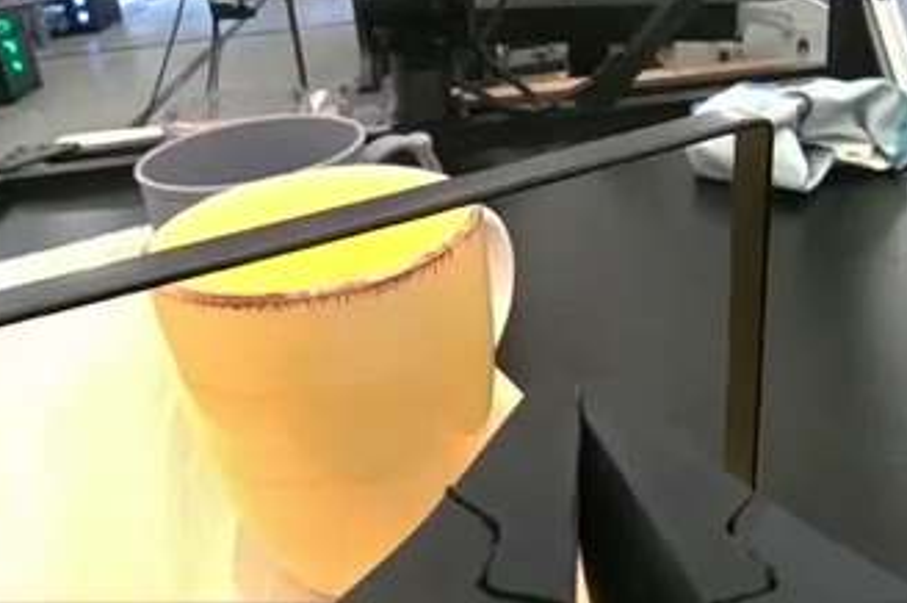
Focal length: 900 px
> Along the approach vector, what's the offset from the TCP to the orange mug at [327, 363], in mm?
89 mm.
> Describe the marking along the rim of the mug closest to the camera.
A thin, uneven reddish-brown line with short streaks runs along the rim.
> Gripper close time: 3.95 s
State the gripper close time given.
3.95 s
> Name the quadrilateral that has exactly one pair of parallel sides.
A trapezoid (trapezium in British English)
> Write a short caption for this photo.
Two mugs on a black tabletop
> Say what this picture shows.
A brightly lit yellow-orange mug stands in front of a grey mug on a black table, with a thin dark bar crossing the view, a crumpled pale cloth to the right and equipment in the background.
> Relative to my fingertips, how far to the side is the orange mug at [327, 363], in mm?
48 mm to the left.
